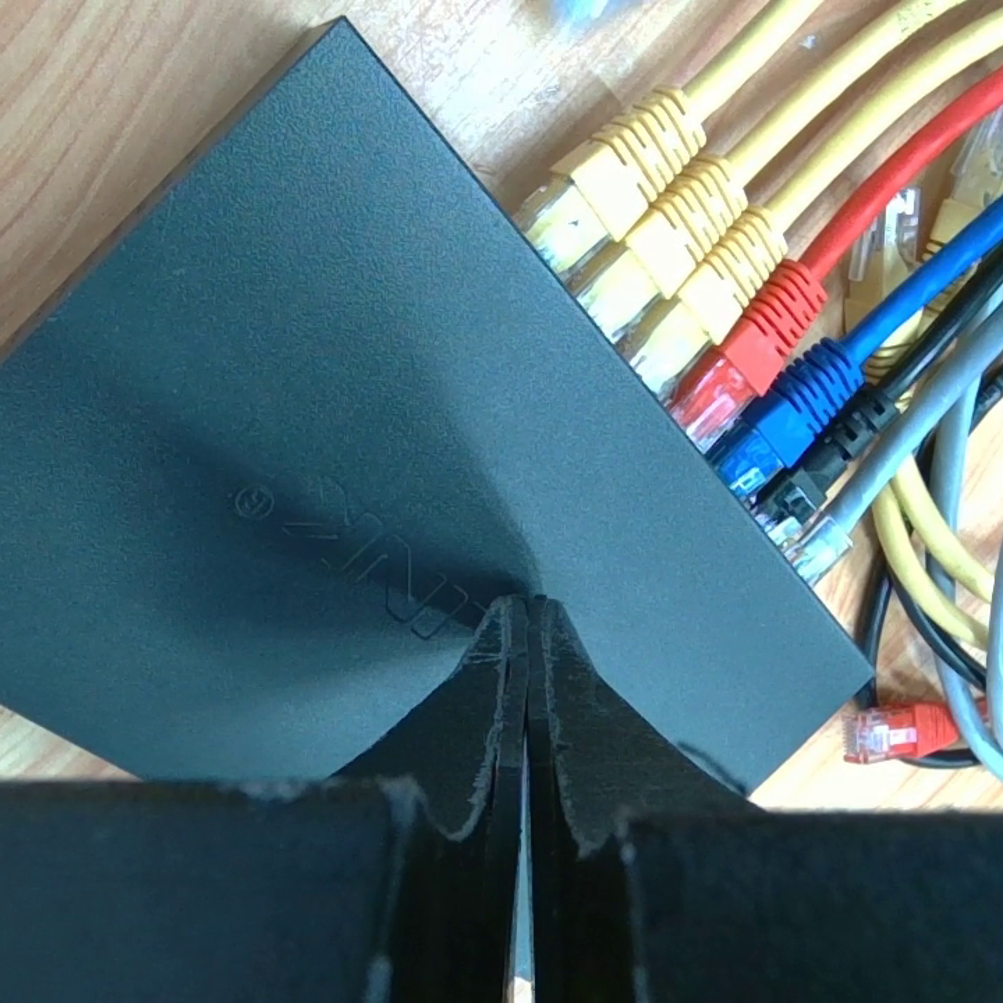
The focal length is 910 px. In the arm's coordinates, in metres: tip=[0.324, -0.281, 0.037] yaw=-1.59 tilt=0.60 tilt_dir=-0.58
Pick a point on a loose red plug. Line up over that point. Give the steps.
Loose red plug: pixel (904, 733)
Where the gripper would land: (479, 557)
Error right in the image ≈ 0.105 m
Error up in the image ≈ -0.058 m
Image right, in the arm's axes = (cos(yaw), sin(yaw)) = (cos(-1.59), sin(-1.59)) = (-0.019, -1.000)
Image up, in the arm's axes = (-sin(yaw), cos(yaw)) = (1.000, -0.019)
Move = error right * image right + error up * image up = 0.105 * (-0.019, -1.000) + (-0.058) * (1.000, -0.019) = (-0.060, -0.104) m
New position = tip + move = (0.324, -0.281) + (-0.060, -0.104) = (0.264, -0.385) m
Length of the move = sqrt((-0.060)^2 + (-0.104)^2) = 0.120 m
Lined up before the move (within 0.02 m)? 0.120 >= 0.02, so no
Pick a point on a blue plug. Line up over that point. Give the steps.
Blue plug: pixel (800, 399)
Where the gripper would land: (479, 557)
Error right in the image ≈ 0.056 m
Error up in the image ≈ 0.031 m
Image right, in the arm's axes = (cos(yaw), sin(yaw)) = (cos(-1.59), sin(-1.59)) = (-0.019, -1.000)
Image up, in the arm's axes = (-sin(yaw), cos(yaw)) = (1.000, -0.019)
Move = error right * image right + error up * image up = 0.056 * (-0.019, -1.000) + 0.031 * (1.000, -0.019) = (0.030, -0.057) m
New position = tip + move = (0.324, -0.281) + (0.030, -0.057) = (0.354, -0.338) m
Length of the move = sqrt(0.030^2 + (-0.057)^2) = 0.064 m
Lined up before the move (within 0.02 m)? 0.064 >= 0.02, so no
